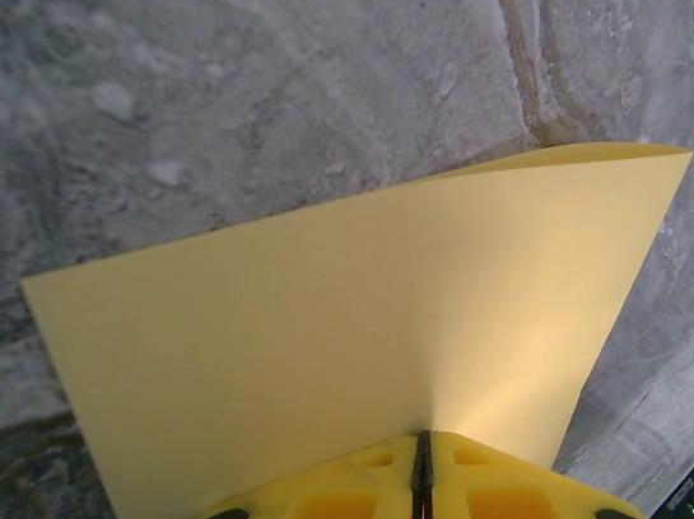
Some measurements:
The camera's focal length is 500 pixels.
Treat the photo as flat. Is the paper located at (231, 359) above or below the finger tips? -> Above
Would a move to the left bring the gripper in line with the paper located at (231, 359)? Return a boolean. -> True
